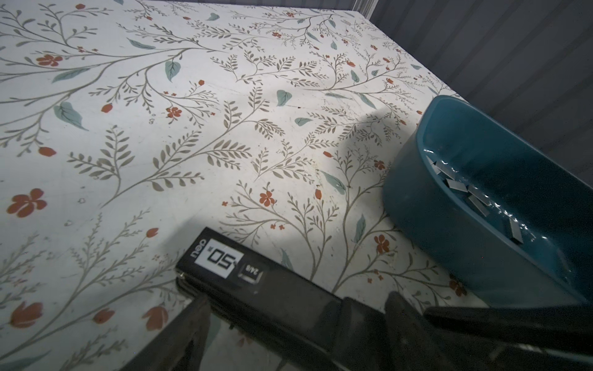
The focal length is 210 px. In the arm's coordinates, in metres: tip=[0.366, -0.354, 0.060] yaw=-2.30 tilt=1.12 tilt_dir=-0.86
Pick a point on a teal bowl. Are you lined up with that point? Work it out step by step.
Teal bowl: at (416, 199)
Spot straight below the gripper: (293, 307)
Offset right in the picture ≈ 0.097 m
Offset up in the picture ≈ 0.070 m
Picture right, in the arm's axes = (cos(yaw), sin(yaw)) = (cos(-2.30), sin(-2.30)) = (-0.666, -0.746)
Picture up, in the arm's axes = (-sin(yaw), cos(yaw)) = (0.746, -0.666)
Move = offset right × picture right + offset up × picture up = 0.097 × (-0.666, -0.746) + 0.070 × (0.746, -0.666) = (-0.012, -0.119) m
Goal = tip + move = (0.366, -0.354) + (-0.012, -0.119) = (0.354, -0.473) m
Distance to move = √((-0.012)² + (-0.119)²) = 0.120 m
Lined up (within 0.02 m)? 0.120 ≥ 0.02, so no
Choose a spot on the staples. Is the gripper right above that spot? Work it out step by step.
Staples: at (478, 200)
Spot straight below the gripper: (293, 307)
Offset right in the picture ≈ 0.231 m
Offset up in the picture ≈ 0.114 m
Picture right, in the arm's axes = (cos(yaw), sin(yaw)) = (cos(-2.30), sin(-2.30)) = (-0.666, -0.746)
Picture up, in the arm's axes = (-sin(yaw), cos(yaw)) = (0.746, -0.666)
Move = offset right × picture right + offset up × picture up = 0.231 × (-0.666, -0.746) + 0.114 × (0.746, -0.666) = (-0.069, -0.248) m
Goal = tip + move = (0.366, -0.354) + (-0.069, -0.248) = (0.297, -0.602) m
Distance to move = √((-0.069)² + (-0.248)²) = 0.257 m
Lined up (within 0.02 m)? 0.257 ≥ 0.02, so no
